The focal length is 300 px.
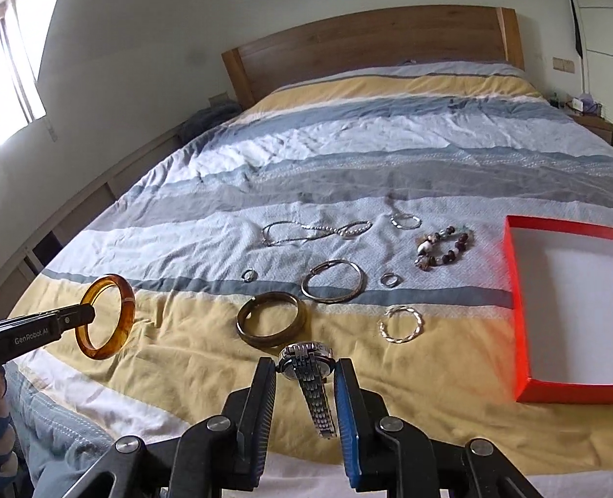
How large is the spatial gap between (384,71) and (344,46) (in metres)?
0.405

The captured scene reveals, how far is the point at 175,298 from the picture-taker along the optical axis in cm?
39.2

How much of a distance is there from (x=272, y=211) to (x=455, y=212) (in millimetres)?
292

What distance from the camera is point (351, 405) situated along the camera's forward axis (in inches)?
3.11

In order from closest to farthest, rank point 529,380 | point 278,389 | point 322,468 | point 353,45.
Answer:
point 529,380 < point 322,468 < point 278,389 < point 353,45

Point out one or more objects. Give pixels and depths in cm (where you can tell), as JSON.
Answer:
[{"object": "silver watch", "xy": [306, 365], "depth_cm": 11.0}, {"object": "twisted silver hoop", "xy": [401, 331]}, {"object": "dark bangle", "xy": [271, 328]}, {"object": "chain necklace", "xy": [298, 232]}, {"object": "thin silver bangle", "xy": [333, 280]}, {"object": "bead bracelet", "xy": [442, 248]}]

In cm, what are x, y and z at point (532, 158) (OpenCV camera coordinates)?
(45.7, -20.4, 46.9)

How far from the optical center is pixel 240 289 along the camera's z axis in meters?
0.369

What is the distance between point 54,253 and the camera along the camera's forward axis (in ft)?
3.850

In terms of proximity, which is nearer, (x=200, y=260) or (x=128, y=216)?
(x=200, y=260)

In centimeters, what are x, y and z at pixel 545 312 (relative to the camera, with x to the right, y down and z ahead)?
(23.3, 5.2, 21.9)

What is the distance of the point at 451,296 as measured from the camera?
0.899 feet

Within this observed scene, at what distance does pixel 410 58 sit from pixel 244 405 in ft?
6.192

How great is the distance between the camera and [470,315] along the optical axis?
0.817ft

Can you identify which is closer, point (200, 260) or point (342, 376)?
point (342, 376)

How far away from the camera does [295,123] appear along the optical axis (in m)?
1.090

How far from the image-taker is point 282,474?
179 mm

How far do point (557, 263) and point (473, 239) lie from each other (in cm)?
11.1
